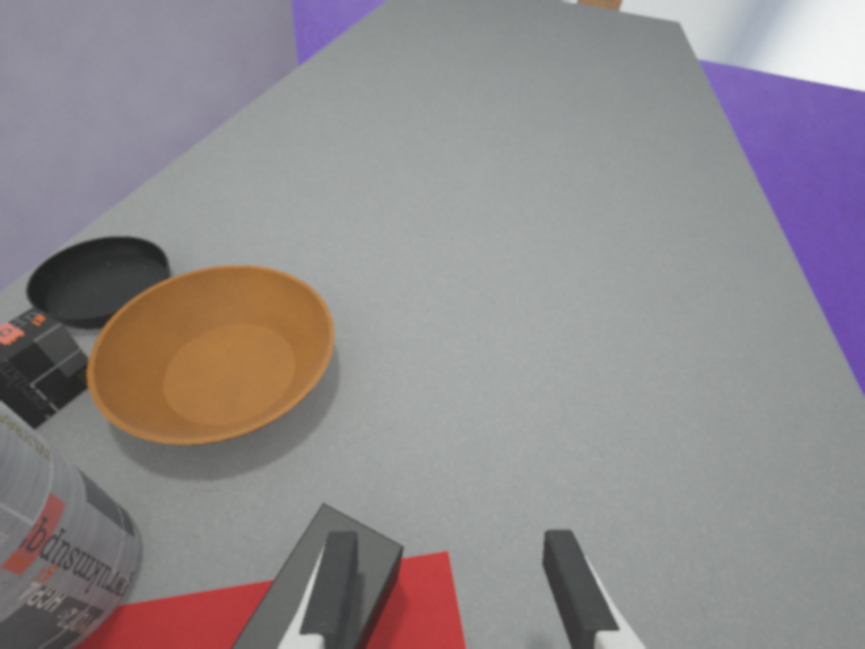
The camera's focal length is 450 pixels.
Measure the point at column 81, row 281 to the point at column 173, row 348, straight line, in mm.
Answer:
approximately 96 mm
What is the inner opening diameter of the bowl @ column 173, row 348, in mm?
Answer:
approximately 119 mm
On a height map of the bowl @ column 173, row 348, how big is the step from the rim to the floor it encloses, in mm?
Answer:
approximately 29 mm
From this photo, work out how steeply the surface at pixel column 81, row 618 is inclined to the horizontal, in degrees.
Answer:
approximately 90 degrees
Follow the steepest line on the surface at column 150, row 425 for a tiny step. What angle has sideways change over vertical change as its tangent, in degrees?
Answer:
approximately 36 degrees
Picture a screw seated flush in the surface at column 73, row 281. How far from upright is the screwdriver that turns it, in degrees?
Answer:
approximately 0 degrees
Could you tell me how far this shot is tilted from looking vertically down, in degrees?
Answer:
approximately 42 degrees
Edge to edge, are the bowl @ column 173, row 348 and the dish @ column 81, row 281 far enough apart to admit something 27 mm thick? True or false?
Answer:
false
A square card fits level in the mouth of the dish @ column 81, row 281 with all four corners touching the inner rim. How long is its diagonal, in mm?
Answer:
approximately 77 mm
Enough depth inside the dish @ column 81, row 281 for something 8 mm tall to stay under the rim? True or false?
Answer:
true
